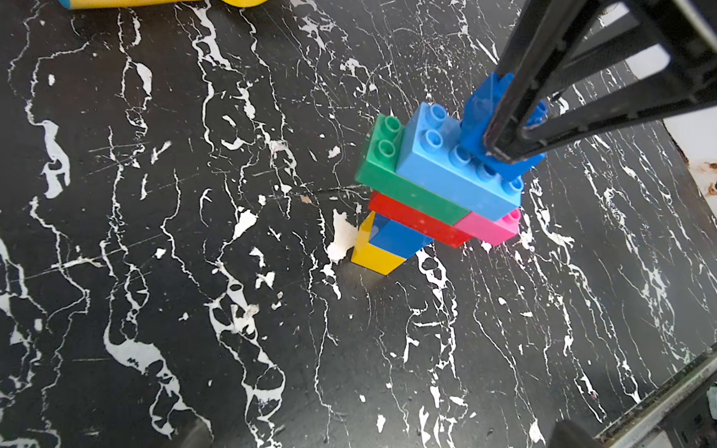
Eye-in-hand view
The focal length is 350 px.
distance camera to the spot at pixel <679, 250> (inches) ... 17.9
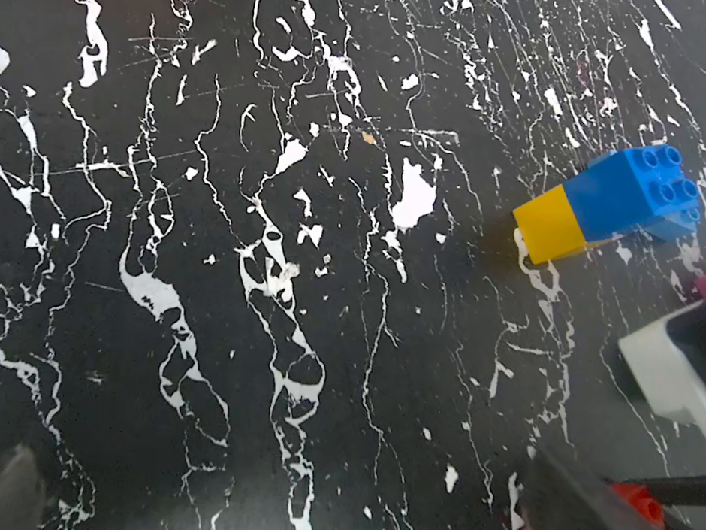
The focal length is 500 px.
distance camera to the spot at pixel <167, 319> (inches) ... 8.5
